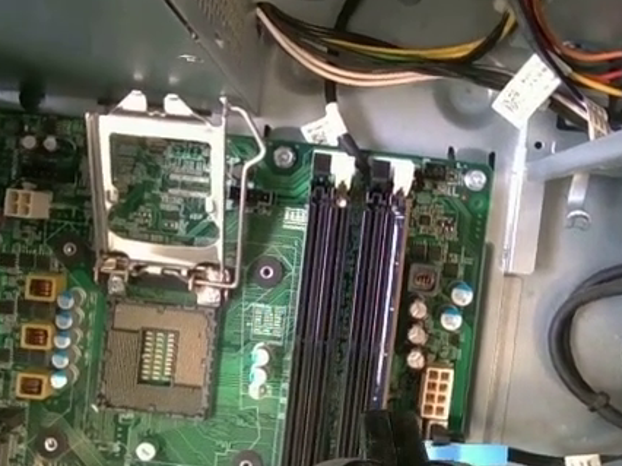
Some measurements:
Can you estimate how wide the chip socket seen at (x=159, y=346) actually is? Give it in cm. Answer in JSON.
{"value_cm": 3.9}
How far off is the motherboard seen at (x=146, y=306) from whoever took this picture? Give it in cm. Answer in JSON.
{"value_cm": 21.4}
